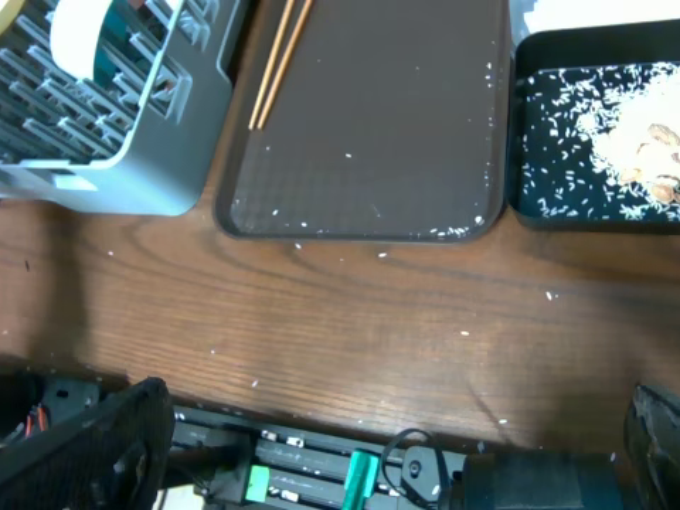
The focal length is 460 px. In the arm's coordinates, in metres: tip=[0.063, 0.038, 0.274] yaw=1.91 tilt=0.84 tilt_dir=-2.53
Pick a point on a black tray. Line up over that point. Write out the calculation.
Black tray: pixel (568, 196)
Going straight down, the gripper lands at: (500, 428)
Gap right in the image ≈ 0.071 m
Gap up in the image ≈ 0.185 m
Image right, in the arm's axes = (cos(yaw), sin(yaw)) = (cos(1.91), sin(1.91)) = (-0.333, 0.943)
Image up, in the arm's axes = (-sin(yaw), cos(yaw)) = (-0.943, -0.333)
Move = gap right × image right + gap up × image up = 0.071 × (-0.333, 0.943) + 0.185 × (-0.943, -0.333) = (-0.198, 0.005) m
Target = tip + move = (0.063, 0.038) + (-0.198, 0.005) = (-0.135, 0.043) m
Length of the move = √((-0.198)² + 0.005²) = 0.198 m
Lined up already (within 0.02 m)? 0.198 ≥ 0.02, so no
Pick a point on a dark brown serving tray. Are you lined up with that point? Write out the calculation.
Dark brown serving tray: pixel (370, 165)
Going straight down, the gripper lands at: (500, 428)
Gap right in the image ≈ -0.109 m
Gap up in the image ≈ 0.244 m
Image right, in the arm's axes = (cos(yaw), sin(yaw)) = (cos(1.91), sin(1.91)) = (-0.333, 0.943)
Image up, in the arm's axes = (-sin(yaw), cos(yaw)) = (-0.943, -0.333)
Move = gap right × image right + gap up × image up = -0.109 × (-0.333, 0.943) + 0.244 × (-0.943, -0.333) = (-0.194, -0.184) m
Target = tip + move = (0.063, 0.038) + (-0.194, -0.184) = (-0.131, -0.146) m
Length of the move = √((-0.194)² + (-0.184)²) = 0.267 m
Lined up (within 0.02 m)? 0.267 ≥ 0.02, so no
